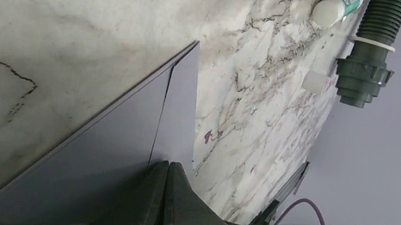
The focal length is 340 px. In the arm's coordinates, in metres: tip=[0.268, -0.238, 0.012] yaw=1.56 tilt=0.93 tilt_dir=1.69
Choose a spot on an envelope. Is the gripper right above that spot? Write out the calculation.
Envelope: at (103, 148)
Where the gripper would land: (159, 164)
Gap right in the picture ≈ -0.028 m
Gap up in the picture ≈ 0.036 m
Picture right, in the arm's axes = (cos(yaw), sin(yaw)) = (cos(1.56), sin(1.56)) = (0.011, 1.000)
Picture up, in the arm's axes = (-sin(yaw), cos(yaw)) = (-1.000, 0.011)
Move = gap right × picture right + gap up × picture up = -0.028 × (0.011, 1.000) + 0.036 × (-1.000, 0.011) = (-0.036, -0.028) m
New position = tip + move = (0.268, -0.238) + (-0.036, -0.028) = (0.232, -0.266) m
Distance to move = √((-0.036)² + (-0.028)²) = 0.046 m
Lined up (within 0.02 m)? 0.046 ≥ 0.02, so no
